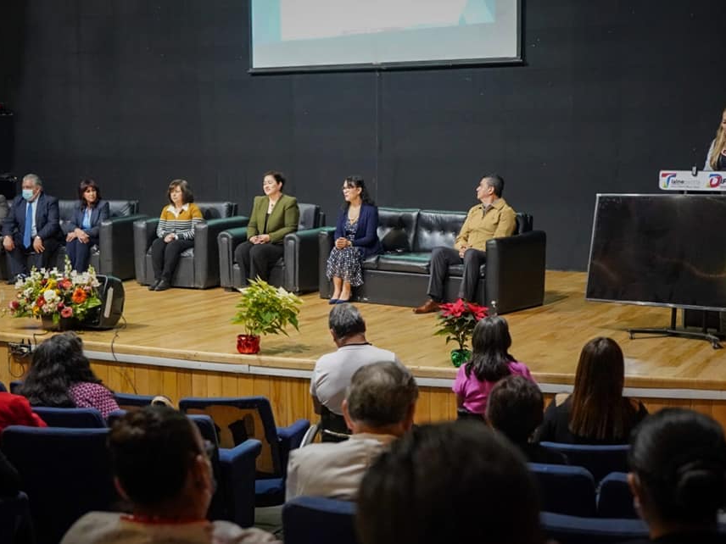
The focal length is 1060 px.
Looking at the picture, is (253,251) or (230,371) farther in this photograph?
(253,251)

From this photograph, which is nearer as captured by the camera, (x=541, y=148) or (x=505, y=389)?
(x=505, y=389)

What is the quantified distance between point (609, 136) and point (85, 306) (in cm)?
485

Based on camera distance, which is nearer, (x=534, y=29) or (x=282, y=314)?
(x=282, y=314)

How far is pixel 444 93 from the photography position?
32.6ft

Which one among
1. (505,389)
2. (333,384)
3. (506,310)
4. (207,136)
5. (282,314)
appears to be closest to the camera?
(505,389)

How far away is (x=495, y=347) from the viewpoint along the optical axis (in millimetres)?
4359

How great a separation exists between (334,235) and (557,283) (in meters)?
2.01

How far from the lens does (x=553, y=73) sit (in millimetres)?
9428

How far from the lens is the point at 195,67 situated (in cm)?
1123

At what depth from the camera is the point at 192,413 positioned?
13.9 feet

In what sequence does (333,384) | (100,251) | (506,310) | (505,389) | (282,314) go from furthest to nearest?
1. (100,251)
2. (506,310)
3. (282,314)
4. (333,384)
5. (505,389)

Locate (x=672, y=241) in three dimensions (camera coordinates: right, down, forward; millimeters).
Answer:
(1832, -178, 6272)

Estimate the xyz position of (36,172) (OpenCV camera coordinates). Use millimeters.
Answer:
(-3773, -1153, 12284)

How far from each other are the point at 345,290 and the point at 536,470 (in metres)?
5.39

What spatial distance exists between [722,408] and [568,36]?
4870 mm

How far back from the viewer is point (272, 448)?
14.3 feet

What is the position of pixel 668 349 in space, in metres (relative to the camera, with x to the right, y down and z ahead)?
(1.75, 0.45, 6.09)

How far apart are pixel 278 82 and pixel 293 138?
0.58 metres

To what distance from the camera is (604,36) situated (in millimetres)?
9186

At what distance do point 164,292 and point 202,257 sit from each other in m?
0.44

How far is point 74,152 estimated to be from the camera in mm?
12003

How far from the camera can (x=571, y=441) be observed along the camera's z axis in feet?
12.6
